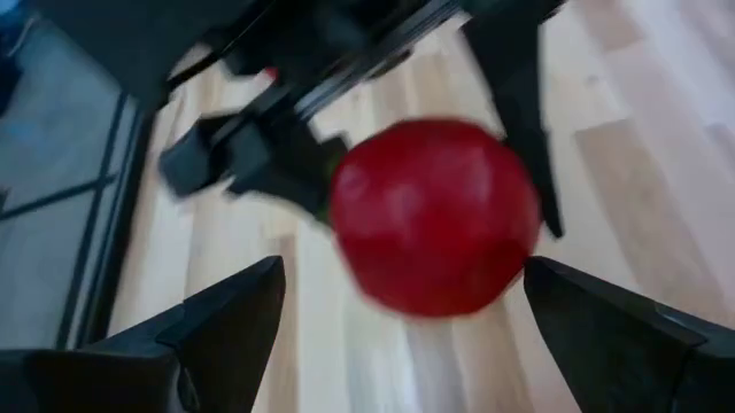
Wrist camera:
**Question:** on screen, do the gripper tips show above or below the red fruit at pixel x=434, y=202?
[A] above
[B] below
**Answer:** [B] below

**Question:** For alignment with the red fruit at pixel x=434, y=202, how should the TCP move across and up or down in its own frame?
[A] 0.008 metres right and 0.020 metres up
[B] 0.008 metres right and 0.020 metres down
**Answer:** [A] 0.008 metres right and 0.020 metres up

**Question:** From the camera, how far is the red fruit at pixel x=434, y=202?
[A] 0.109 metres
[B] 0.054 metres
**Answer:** [A] 0.109 metres

